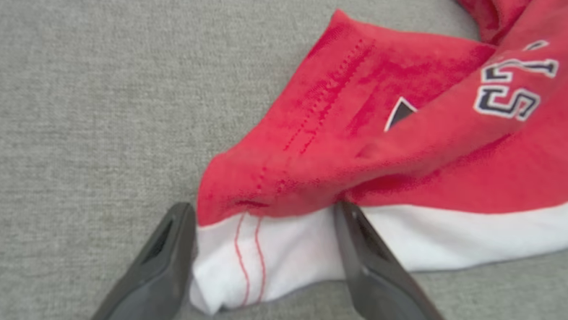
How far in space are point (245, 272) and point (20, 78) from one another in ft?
0.30

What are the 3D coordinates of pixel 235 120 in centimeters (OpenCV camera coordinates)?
(-1.7, -1.3, 12.0)

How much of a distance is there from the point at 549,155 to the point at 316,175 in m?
0.12

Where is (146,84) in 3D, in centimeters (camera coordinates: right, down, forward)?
(-4.6, -2.5, 11.9)

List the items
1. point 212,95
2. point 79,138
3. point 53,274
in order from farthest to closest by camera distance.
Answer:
point 212,95 > point 79,138 > point 53,274

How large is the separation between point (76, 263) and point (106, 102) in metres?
0.05

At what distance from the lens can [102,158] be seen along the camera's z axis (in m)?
0.10

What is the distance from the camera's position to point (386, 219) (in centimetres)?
11.0

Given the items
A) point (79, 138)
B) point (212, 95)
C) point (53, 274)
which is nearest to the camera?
point (53, 274)

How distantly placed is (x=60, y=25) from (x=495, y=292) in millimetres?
174

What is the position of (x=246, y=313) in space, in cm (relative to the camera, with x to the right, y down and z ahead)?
(-1.0, 4.0, 8.8)

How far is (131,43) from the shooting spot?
128 millimetres

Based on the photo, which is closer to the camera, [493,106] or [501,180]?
[493,106]

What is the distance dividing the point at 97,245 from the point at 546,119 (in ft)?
0.61

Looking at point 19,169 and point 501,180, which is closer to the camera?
point 19,169

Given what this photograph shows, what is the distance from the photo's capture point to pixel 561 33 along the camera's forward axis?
0.13 m

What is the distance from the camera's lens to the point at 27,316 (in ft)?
0.24

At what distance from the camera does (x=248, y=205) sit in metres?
0.10

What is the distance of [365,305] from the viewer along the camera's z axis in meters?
0.08

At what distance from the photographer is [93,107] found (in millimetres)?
108

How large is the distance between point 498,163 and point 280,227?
0.09 m

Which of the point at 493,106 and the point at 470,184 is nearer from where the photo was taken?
the point at 493,106

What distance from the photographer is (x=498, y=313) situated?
109mm
